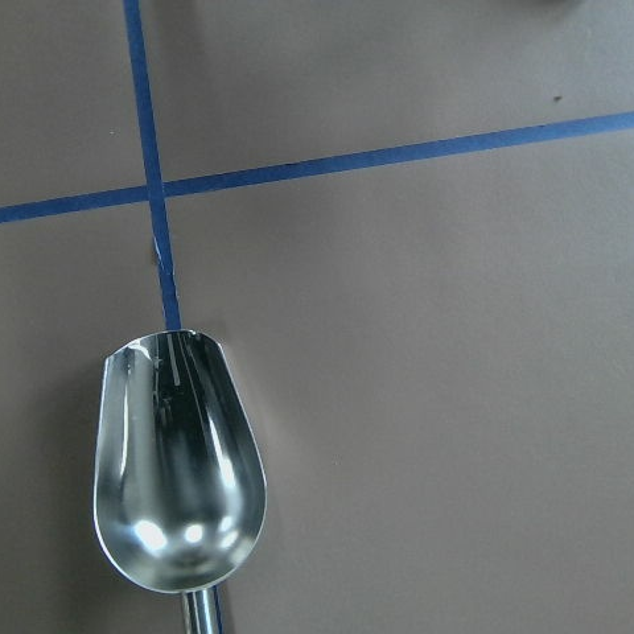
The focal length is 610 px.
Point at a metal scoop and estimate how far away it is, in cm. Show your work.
Pixel: (178, 481)
Edge pixels: (179, 330), (179, 592)
Apparent size = 592 - 330 = 262 px
True size ~ 14.7 cm
Depth = focal length * true size / apparent size = 610 * 14.7 / 262 = 34.2 cm
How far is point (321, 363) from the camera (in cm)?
38.1
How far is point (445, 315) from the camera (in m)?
0.379
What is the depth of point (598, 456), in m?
0.373
